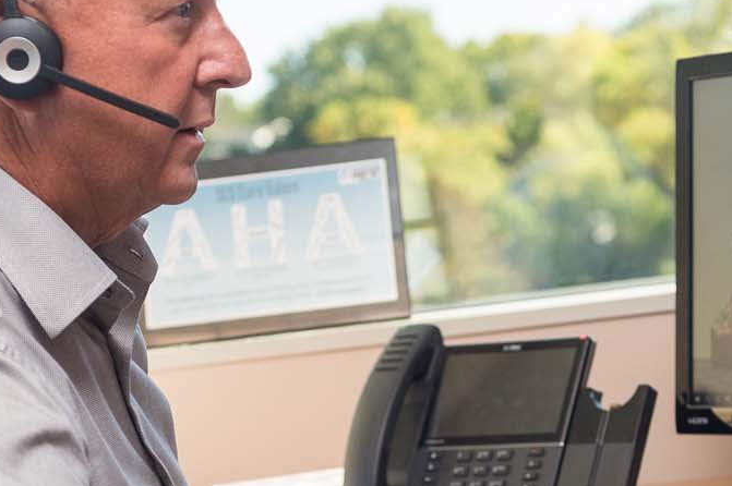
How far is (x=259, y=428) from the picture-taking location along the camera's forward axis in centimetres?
216

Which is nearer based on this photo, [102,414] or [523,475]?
[102,414]

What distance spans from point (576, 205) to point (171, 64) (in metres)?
1.15

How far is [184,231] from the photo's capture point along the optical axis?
7.43ft

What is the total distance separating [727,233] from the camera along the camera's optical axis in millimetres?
1776

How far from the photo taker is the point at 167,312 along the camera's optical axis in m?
2.24

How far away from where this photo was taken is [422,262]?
234 centimetres

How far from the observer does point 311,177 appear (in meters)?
2.26

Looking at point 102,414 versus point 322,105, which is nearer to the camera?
point 102,414

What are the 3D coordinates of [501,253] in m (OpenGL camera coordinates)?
(0.19, -0.01, -2.35)

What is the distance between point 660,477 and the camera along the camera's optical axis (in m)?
2.02

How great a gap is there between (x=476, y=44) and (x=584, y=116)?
0.62 feet

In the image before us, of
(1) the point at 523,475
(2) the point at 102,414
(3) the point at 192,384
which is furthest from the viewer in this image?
(3) the point at 192,384

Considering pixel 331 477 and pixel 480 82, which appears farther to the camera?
pixel 480 82

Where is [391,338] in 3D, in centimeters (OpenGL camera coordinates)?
(3, -12, -206)

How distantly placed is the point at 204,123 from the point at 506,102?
1098mm

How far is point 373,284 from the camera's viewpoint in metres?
2.21

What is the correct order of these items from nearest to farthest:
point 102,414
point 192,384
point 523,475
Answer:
1. point 102,414
2. point 523,475
3. point 192,384

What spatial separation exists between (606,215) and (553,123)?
0.51ft

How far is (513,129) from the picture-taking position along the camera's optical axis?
240 centimetres

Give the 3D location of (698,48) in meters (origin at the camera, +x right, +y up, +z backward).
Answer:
(0.47, 0.27, -2.31)

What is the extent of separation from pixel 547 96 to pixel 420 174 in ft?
0.71

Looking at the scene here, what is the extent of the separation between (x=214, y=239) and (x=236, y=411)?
0.24 meters
